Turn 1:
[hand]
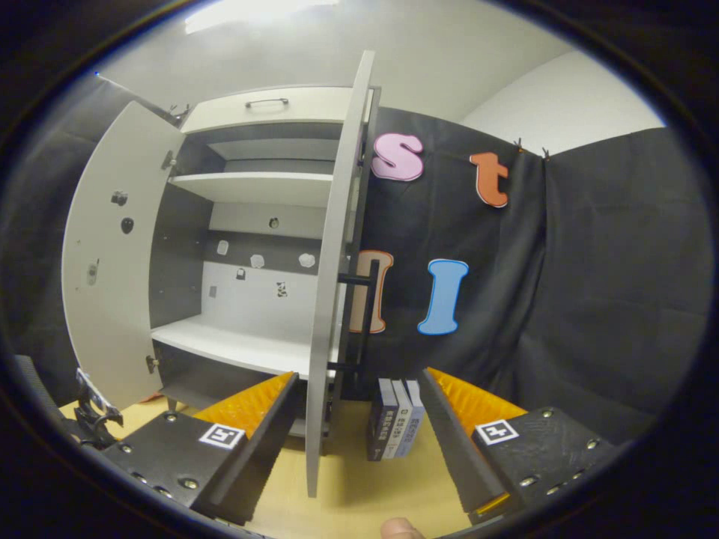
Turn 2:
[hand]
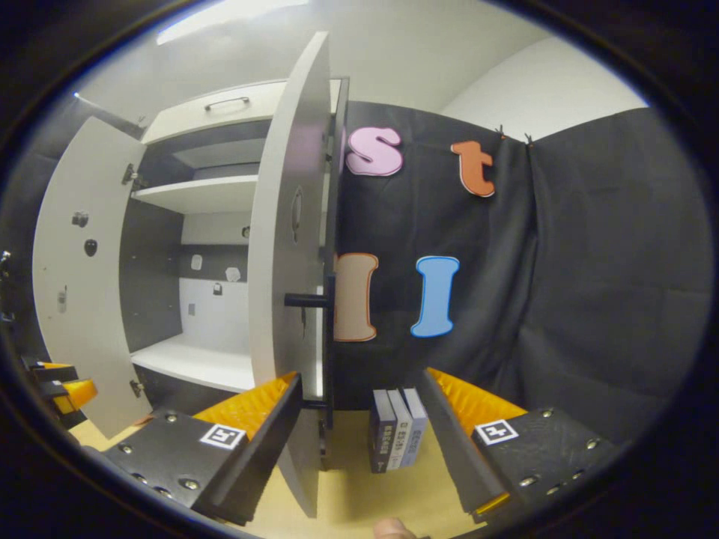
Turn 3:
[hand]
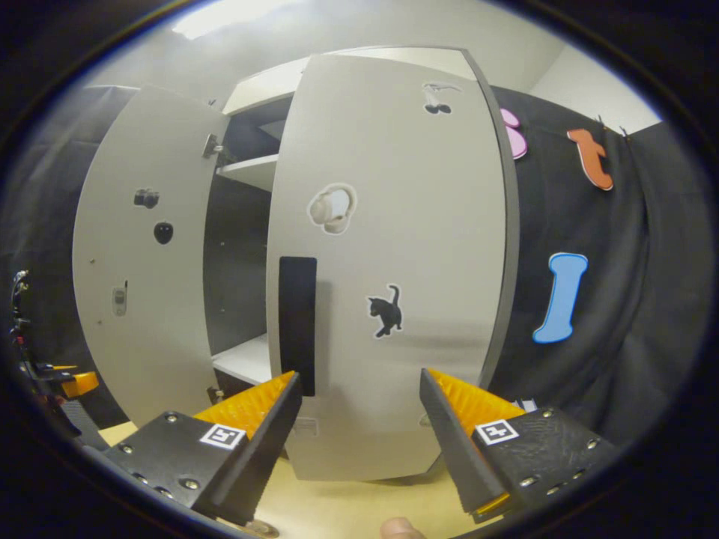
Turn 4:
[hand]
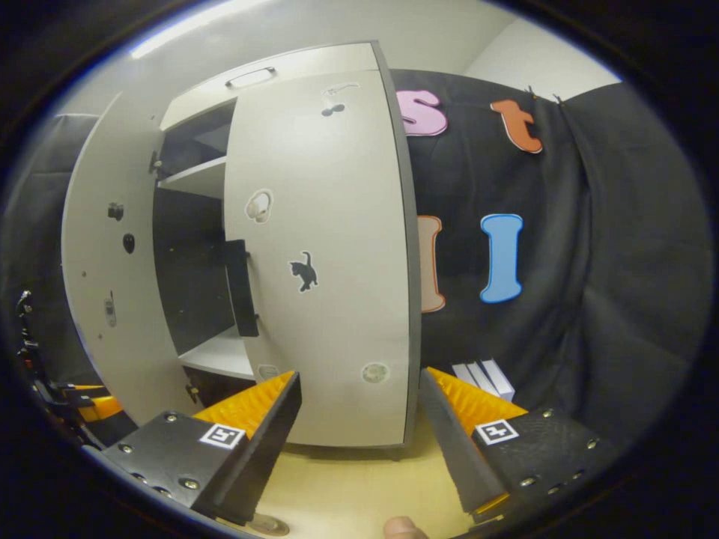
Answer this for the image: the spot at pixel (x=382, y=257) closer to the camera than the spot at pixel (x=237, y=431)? No
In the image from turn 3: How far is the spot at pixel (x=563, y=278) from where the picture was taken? 512 mm
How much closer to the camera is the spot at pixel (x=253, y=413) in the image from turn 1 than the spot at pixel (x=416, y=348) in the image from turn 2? 691 mm
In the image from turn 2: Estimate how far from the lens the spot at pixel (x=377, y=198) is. 736 mm
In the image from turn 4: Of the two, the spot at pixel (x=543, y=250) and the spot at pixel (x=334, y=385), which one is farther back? The spot at pixel (x=543, y=250)
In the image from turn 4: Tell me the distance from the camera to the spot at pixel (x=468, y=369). 499 mm
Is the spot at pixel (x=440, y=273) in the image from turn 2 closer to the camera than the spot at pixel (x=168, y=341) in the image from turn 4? No
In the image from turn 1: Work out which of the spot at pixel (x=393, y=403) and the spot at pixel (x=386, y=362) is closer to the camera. The spot at pixel (x=393, y=403)
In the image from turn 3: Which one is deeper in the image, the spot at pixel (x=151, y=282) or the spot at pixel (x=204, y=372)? The spot at pixel (x=204, y=372)
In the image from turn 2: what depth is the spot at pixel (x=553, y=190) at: 656 mm
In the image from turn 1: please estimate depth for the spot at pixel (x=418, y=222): 794 mm
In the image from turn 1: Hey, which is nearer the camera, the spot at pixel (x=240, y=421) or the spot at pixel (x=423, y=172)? The spot at pixel (x=240, y=421)
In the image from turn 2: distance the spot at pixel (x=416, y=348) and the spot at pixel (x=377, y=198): 581 mm
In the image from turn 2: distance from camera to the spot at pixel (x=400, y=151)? 747 mm
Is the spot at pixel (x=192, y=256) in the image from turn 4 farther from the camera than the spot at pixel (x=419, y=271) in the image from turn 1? No
